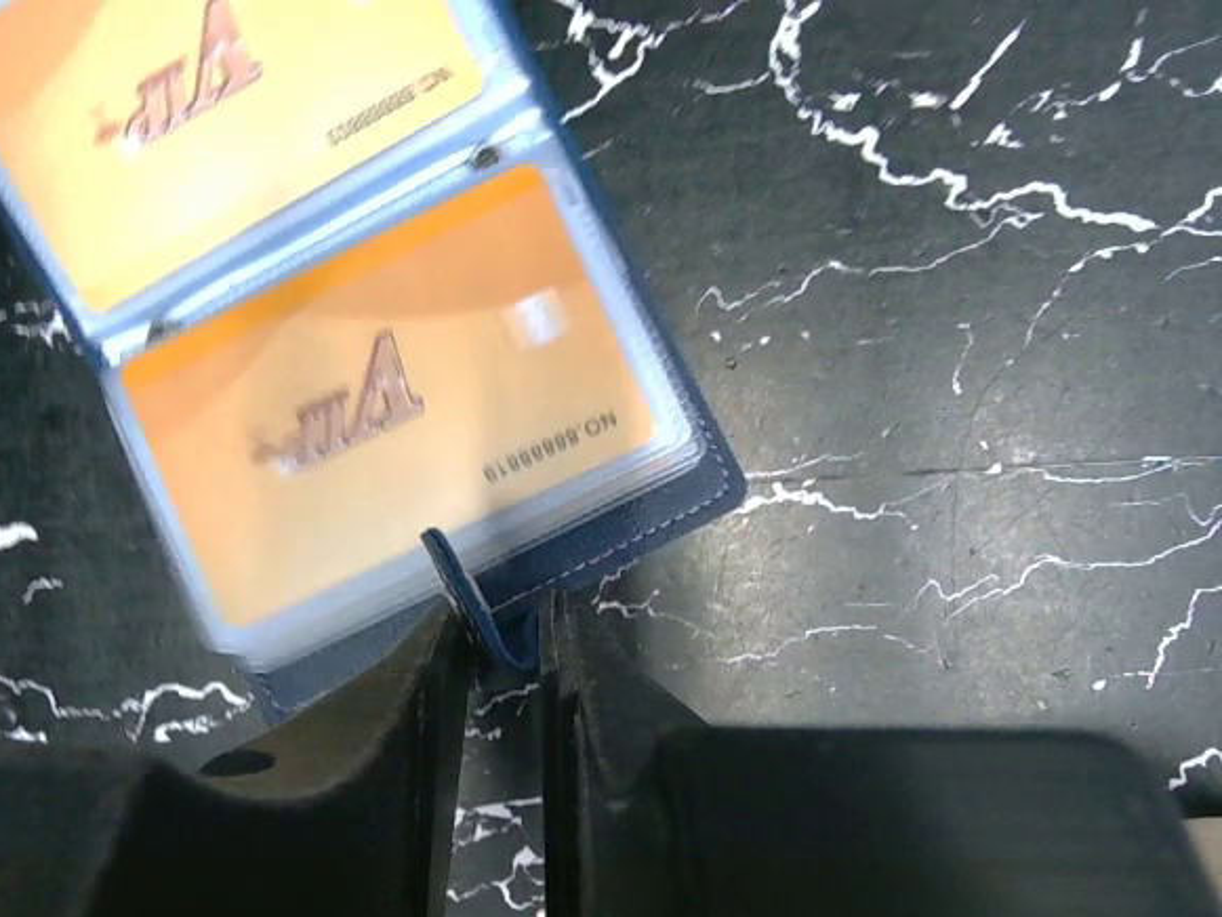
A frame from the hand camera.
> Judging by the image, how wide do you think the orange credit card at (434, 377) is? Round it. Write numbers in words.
five centimetres
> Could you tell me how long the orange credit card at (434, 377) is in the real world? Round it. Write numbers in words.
eight centimetres
